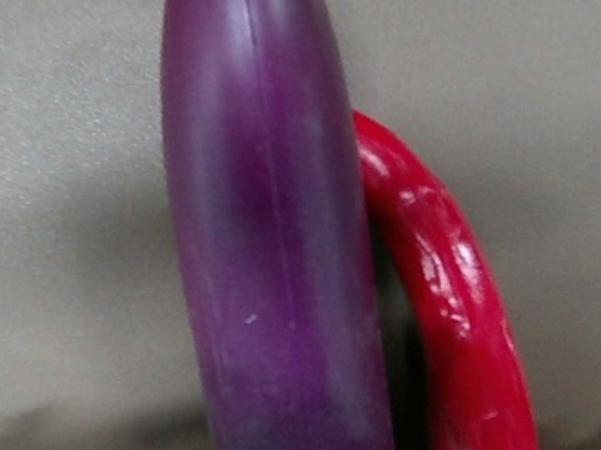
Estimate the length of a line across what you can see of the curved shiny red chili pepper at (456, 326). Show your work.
Physical span ≈ 2.0 cm
Opposite edges: (420, 336), (505, 314)
Apparent span = √((505 − 420)² + (336 − 314)²) = 88 px
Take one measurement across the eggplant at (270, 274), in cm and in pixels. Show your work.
Physical span ≈ 3.9 cm
Opposite edges: (185, 287), (371, 260)
Apparent span = √((371 − 185)² + (287 − 260)²) = 188 px
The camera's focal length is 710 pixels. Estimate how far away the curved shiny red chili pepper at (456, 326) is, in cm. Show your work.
Depth = focal length × physical span ÷ apparent span = 710 × 2.0 ÷ 88 = 16.1 cm
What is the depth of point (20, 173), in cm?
17.3
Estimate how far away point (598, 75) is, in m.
0.180
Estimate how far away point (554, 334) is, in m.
0.183
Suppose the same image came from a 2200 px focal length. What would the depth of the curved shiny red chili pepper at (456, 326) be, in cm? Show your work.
Depth = focal length × physical span ÷ apparent span = 2200 × 2.0 ÷ 88 = 50.0 cm
